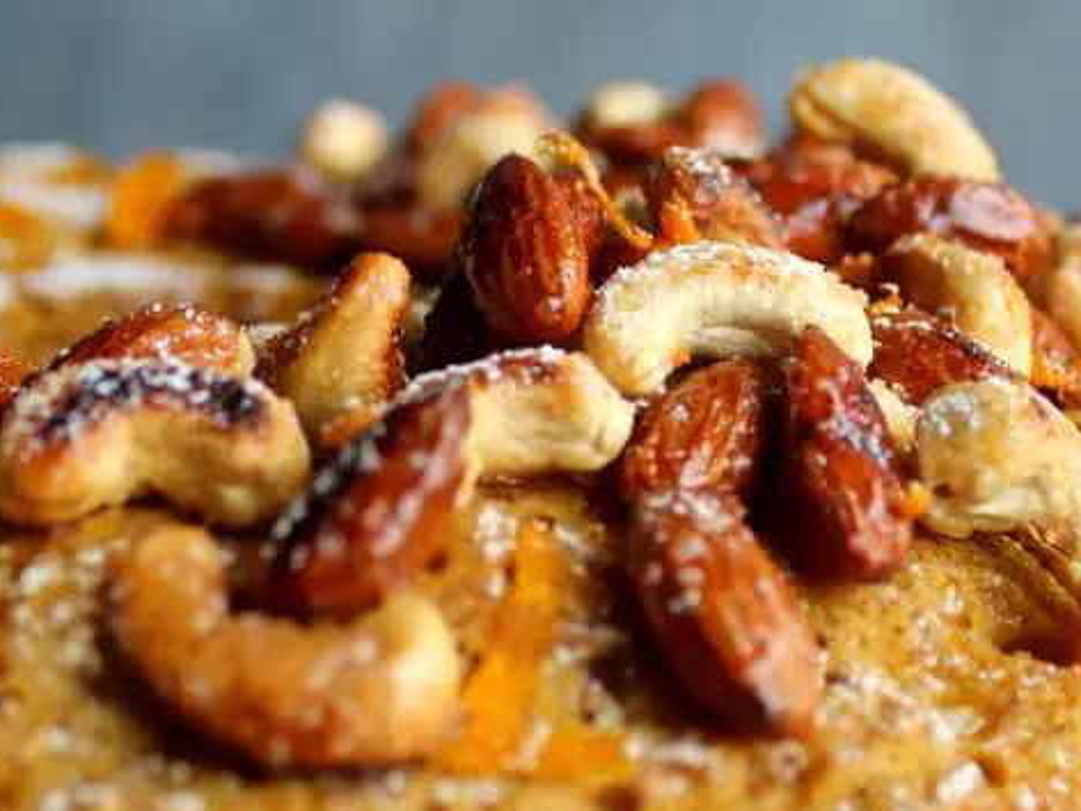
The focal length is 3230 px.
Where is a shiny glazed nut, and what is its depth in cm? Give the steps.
Position in the image: (280, 663)
Edges: (111, 608), (450, 718)
Size in pixels = √((450 − 111)² + (718 − 608)²) = 356 px
Physical size ≈ 2.7 cm
Distance from the camera = focal length × physical size / size in pixels = 3230 × 2.7 / 356 = 24.5 cm
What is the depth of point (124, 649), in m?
0.246
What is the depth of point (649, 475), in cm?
26.4
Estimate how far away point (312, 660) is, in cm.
24.0
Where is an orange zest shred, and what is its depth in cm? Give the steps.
Position in the image: (511, 656)
Edges: (472, 770), (553, 532)
Size in pixels = √((553 − 472)² + (770 − 532)²) = 251 px
Physical size ≈ 2.0 cm
Distance from the camera = focal length × physical size / size in pixels = 3230 × 2.0 / 251 = 25.7 cm
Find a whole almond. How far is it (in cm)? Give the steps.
Position in the image: (839, 468)
Edges: (811, 328), (862, 580)
Size in pixels = √((862 − 811)² + (580 − 328)²) = 257 px
Physical size ≈ 2.1 cm
Distance from the camera = focal length × physical size / size in pixels = 3230 × 2.1 / 257 = 26.4 cm
